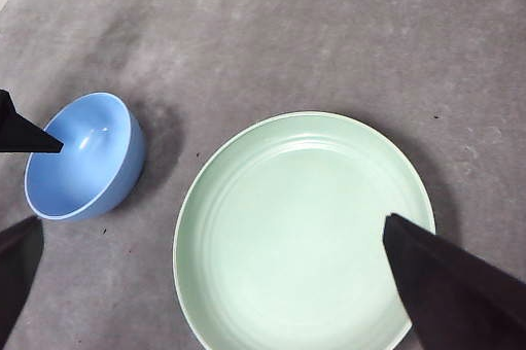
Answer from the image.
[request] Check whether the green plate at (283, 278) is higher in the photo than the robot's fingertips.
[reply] No
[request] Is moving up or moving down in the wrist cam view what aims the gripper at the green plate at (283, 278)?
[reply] Down
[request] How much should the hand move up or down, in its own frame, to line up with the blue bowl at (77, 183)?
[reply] 172 millimeters down
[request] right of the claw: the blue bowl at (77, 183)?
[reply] No
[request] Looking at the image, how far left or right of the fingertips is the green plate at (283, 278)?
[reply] 52 millimeters to the right
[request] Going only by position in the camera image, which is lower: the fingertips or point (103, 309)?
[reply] Point (103, 309)
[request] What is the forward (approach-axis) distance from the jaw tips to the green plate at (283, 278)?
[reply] 176 millimeters
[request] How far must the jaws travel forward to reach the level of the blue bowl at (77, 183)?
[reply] 331 millimeters
